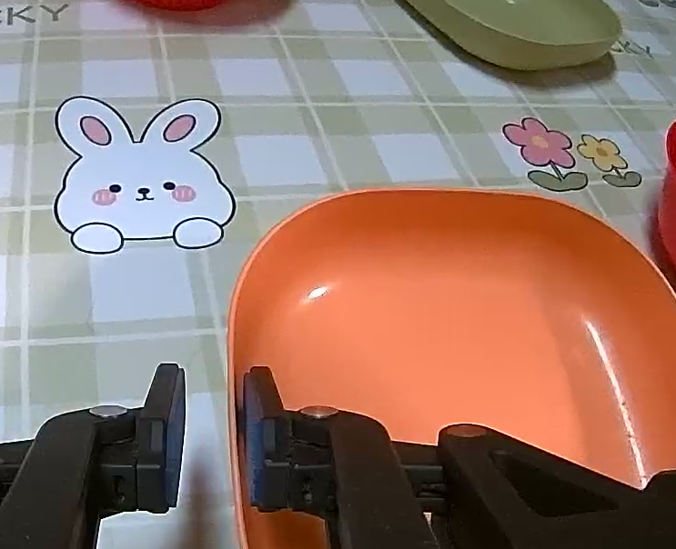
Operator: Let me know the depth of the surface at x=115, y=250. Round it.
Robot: Around 25 centimeters.
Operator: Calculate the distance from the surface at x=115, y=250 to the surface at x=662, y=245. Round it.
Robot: Best guess: 27 centimeters.
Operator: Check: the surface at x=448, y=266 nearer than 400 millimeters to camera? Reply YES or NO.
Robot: YES
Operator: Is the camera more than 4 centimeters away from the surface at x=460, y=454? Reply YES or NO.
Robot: YES
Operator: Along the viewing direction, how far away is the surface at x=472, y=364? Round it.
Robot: Around 22 centimeters.
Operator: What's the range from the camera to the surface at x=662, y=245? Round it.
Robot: Around 33 centimeters.
